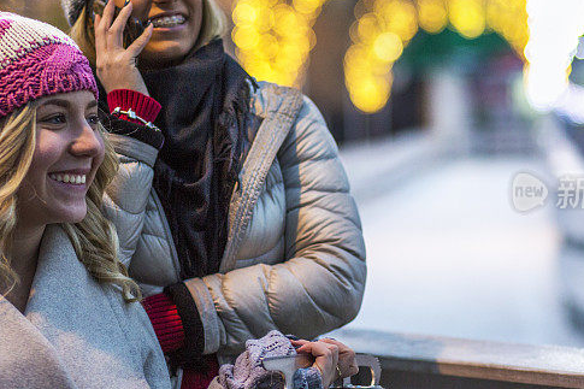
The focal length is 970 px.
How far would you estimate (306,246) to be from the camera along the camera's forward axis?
2.30 meters

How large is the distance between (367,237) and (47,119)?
953 centimetres

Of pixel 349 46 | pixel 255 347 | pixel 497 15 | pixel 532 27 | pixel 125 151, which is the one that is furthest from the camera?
pixel 349 46

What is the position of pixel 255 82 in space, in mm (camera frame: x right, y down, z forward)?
(-91, -283, 2441)

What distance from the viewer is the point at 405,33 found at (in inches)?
635

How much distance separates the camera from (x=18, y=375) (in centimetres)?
164

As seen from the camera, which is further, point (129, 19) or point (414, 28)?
point (414, 28)

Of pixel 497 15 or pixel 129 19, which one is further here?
pixel 497 15

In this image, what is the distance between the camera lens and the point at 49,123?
177cm

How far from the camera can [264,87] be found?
7.92 ft

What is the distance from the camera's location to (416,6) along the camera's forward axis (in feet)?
54.7

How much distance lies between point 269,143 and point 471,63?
28593 mm

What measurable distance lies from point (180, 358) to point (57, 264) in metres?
0.46

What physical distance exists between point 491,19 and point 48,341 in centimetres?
1450

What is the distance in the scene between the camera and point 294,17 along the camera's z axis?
9.29m

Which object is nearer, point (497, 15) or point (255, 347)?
point (255, 347)

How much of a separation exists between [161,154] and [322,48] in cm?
1701

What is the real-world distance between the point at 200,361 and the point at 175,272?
0.21 m

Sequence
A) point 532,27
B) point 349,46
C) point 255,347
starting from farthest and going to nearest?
point 349,46, point 532,27, point 255,347

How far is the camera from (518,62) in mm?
34132

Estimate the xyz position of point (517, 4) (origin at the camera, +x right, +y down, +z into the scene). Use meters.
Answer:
(3.07, -2.60, 13.18)

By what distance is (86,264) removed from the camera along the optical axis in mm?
1910

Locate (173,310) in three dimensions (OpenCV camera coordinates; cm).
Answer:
(-26, 25, 212)
